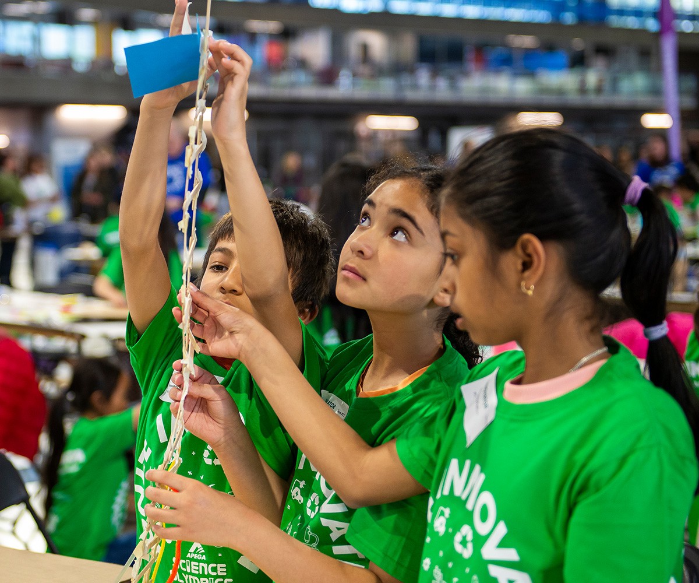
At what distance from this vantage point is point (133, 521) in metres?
3.67

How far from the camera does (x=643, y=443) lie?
2.64ft

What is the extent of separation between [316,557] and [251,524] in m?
0.10

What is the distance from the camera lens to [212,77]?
1.15 meters

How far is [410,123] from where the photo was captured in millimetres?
21766

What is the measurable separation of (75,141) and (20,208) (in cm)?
884

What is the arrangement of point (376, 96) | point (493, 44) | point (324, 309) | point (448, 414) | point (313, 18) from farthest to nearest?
point (493, 44) > point (376, 96) > point (313, 18) > point (324, 309) > point (448, 414)

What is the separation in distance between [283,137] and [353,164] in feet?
59.2

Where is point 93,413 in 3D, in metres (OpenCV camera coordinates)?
(-0.95, 0.45, 2.98)

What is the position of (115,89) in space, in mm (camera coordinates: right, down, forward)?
(-5115, -4404, 17469)

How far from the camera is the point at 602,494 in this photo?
0.81 m

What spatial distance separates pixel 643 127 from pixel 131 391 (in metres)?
22.2

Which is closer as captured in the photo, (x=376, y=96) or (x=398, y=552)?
(x=398, y=552)

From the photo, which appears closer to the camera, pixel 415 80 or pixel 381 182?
pixel 381 182

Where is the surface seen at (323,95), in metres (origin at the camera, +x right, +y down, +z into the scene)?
(-0.65, -4.95, 20.22)

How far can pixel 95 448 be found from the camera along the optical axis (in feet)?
8.73

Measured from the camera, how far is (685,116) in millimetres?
25141

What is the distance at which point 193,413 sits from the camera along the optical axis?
3.96 feet

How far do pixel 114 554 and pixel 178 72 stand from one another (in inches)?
82.1

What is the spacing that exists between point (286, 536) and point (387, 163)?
28.7 inches

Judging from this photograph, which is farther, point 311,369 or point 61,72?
point 61,72

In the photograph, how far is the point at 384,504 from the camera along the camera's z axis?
1.11 m

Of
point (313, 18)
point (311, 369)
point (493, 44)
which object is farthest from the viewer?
point (493, 44)
